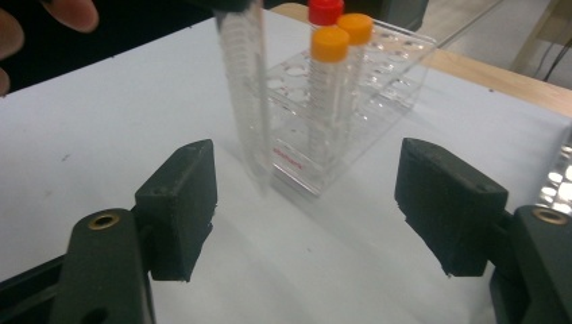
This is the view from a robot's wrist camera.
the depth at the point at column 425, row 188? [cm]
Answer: Roughly 8.5 cm.
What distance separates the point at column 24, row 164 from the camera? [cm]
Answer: Roughly 26.0 cm.
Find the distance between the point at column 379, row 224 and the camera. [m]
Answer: Roughly 0.216 m.
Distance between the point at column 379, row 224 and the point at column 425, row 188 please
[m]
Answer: Roughly 0.140 m.
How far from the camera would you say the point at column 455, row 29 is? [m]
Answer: Roughly 2.028 m.
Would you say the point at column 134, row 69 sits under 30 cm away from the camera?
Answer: No.
